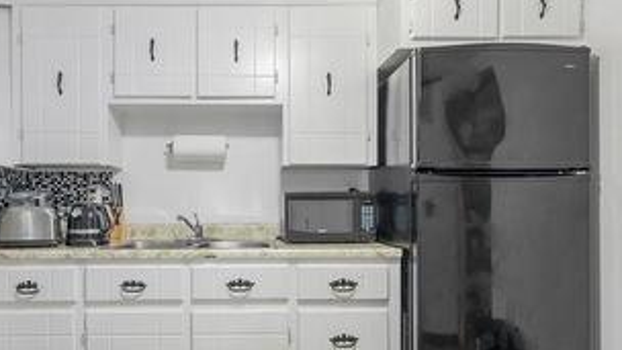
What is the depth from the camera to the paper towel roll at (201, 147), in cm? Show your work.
Edges: (167, 149), (228, 149)
Real size across the view ≈ 34.8 cm
Size in pixels = 228 - 167 = 61 px
Focal length ≈ 550 px
Distance from the camera = focal length × real size / size in pixels = 550 × 34.8 / 61 = 313.8 cm
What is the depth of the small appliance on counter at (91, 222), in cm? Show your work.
Edges: (66, 224), (112, 224)
Real size across the view ≈ 23.6 cm
Size in pixels = 112 - 66 = 46 px
Distance from the camera = focal length × real size / size in pixels = 550 × 23.6 / 46 = 282.2 cm
